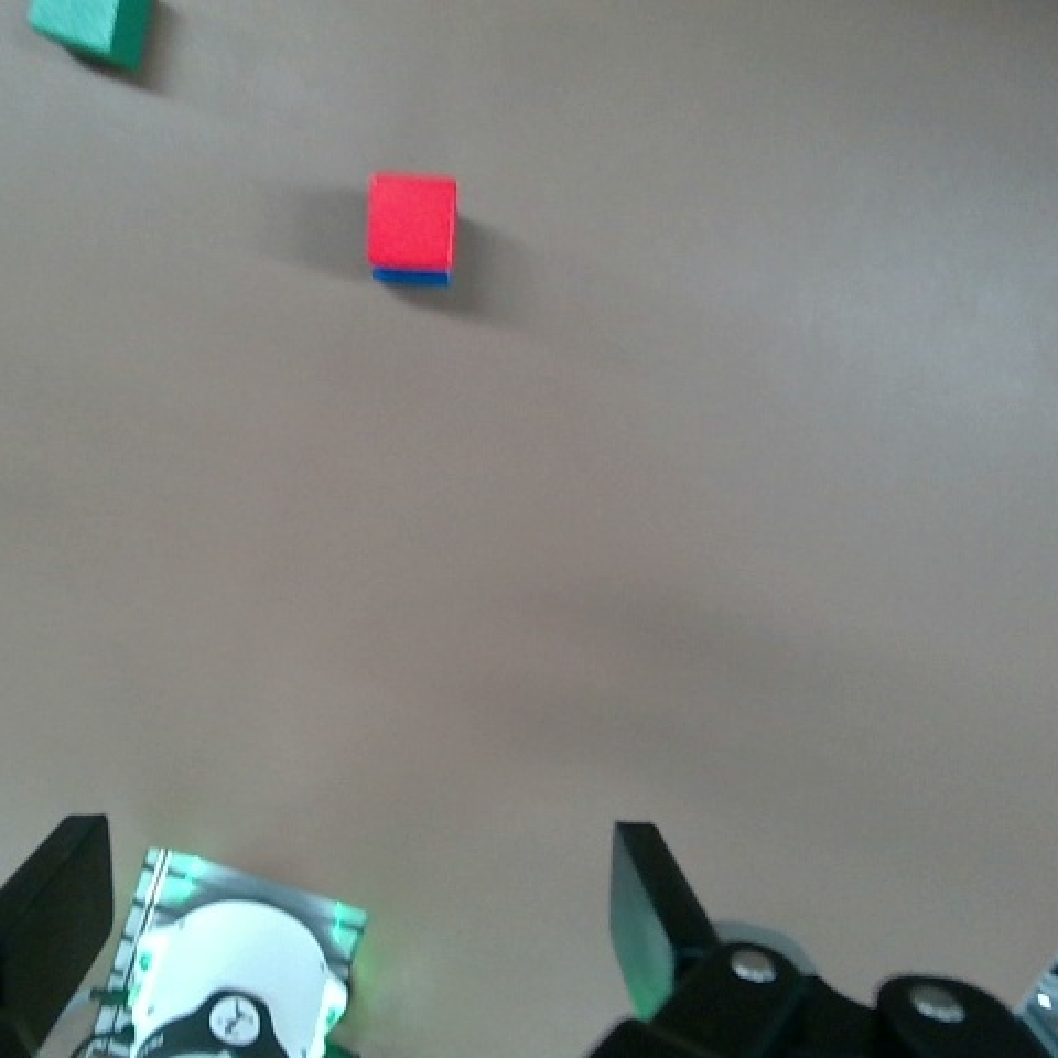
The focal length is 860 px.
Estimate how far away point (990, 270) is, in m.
0.577
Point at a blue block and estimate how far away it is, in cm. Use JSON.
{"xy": [393, 276], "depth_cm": 54.2}
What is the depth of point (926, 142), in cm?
55.5
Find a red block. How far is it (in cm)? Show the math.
Position in the image: (408, 208)
Endpoints: (409, 269), (414, 174)
Span in the image = sqrt((414 - 409)**2 + (269 - 174)**2) = 95 px
Physical span ~ 5.1 cm
Depth = focal length * physical span / span in the image = 860 * 5.1 / 95 = 46.2 cm
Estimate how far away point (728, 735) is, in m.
0.675
